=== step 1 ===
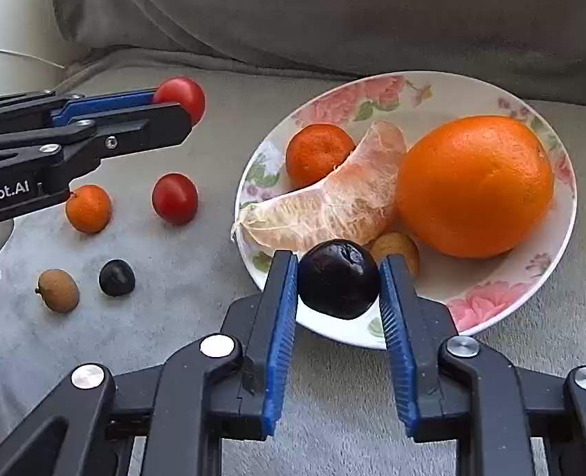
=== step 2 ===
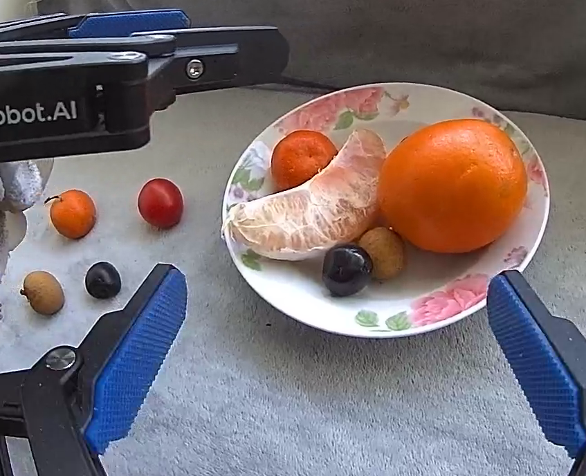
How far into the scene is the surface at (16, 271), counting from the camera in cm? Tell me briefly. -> Around 28.3 cm.
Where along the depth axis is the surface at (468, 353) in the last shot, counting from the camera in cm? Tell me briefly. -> The surface at (468, 353) in the last shot sits about 18.4 cm away.
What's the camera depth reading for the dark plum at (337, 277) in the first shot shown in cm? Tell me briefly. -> The dark plum at (337, 277) in the first shot shown sits about 11.6 cm away.
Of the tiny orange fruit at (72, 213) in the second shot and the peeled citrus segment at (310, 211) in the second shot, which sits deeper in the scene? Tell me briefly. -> The tiny orange fruit, I'd say.
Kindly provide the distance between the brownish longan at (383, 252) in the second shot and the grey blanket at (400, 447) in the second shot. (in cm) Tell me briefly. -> They're about 9.4 cm apart.
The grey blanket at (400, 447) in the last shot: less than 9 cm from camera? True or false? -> false
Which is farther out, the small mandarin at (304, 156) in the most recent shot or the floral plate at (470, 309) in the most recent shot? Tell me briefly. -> The more distant is the small mandarin.
